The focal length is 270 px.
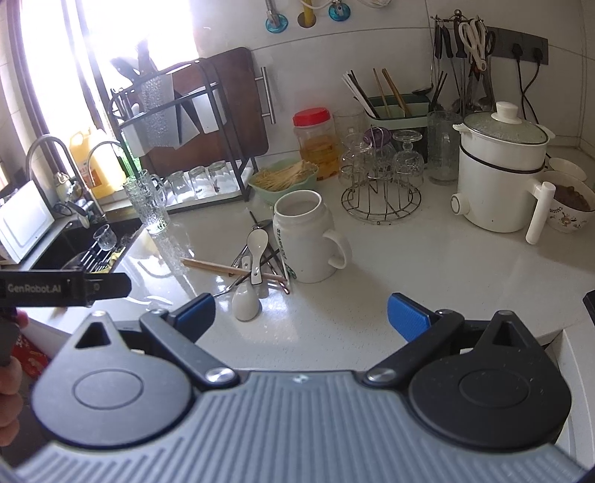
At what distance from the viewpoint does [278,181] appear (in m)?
0.588

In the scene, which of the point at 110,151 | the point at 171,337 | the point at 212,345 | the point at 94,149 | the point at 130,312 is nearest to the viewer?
the point at 171,337

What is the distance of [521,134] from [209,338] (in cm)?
57.1

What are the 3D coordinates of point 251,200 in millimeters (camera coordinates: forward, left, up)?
(672, 122, 69)

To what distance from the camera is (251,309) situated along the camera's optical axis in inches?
15.27

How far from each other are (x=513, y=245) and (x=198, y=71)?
74.1 centimetres

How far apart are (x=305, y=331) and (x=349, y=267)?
0.129m

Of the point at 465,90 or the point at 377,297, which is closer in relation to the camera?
the point at 377,297

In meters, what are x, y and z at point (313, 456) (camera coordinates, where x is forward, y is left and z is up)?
(0.033, -0.002, -0.037)

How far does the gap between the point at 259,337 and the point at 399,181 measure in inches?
16.44

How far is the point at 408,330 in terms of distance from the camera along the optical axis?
3.95 inches

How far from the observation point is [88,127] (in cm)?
78.4

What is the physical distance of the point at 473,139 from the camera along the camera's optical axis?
35.6cm

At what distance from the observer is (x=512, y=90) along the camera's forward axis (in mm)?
538

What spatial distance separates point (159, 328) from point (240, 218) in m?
0.555

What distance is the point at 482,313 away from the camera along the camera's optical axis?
0.303 m

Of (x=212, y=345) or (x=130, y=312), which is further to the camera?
(x=130, y=312)

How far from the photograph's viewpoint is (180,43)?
57.6cm

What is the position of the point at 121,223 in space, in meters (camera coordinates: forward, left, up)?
(0.792, 0.612, 0.014)

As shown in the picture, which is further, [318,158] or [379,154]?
[318,158]

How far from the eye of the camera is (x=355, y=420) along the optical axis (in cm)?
4.1

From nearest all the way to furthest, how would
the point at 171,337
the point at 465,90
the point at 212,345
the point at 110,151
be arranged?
the point at 171,337, the point at 212,345, the point at 465,90, the point at 110,151

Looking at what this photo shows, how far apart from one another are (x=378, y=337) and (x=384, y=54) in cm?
62.7
